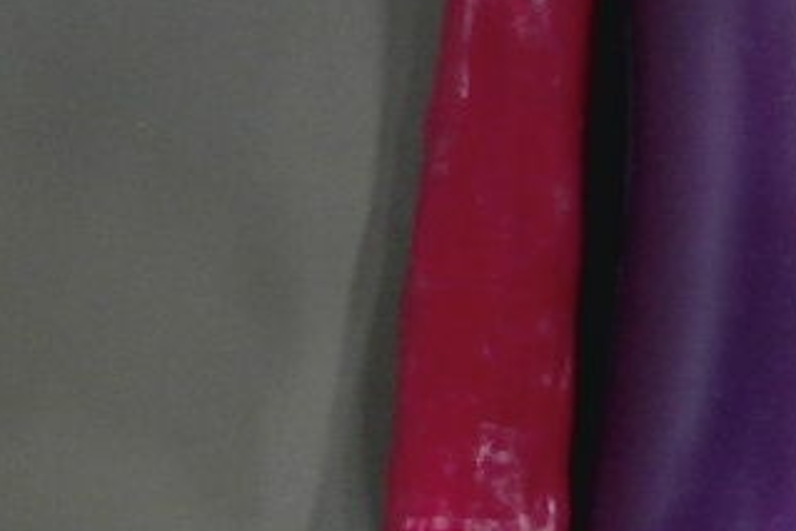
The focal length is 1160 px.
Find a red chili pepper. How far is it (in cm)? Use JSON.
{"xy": [475, 522], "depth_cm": 17.4}
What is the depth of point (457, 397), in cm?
17.7
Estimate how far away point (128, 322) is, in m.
0.20
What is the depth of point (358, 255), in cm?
20.2
